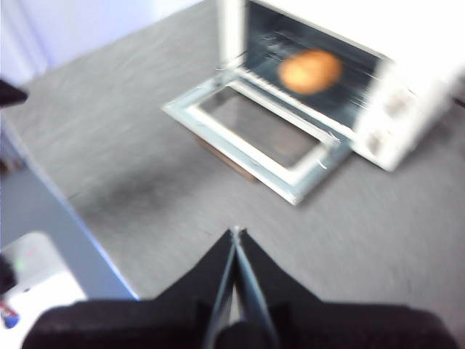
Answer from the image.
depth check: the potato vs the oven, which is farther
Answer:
The potato.
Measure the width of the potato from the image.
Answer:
6.8 centimeters.
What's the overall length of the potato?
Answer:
9.5 centimeters.
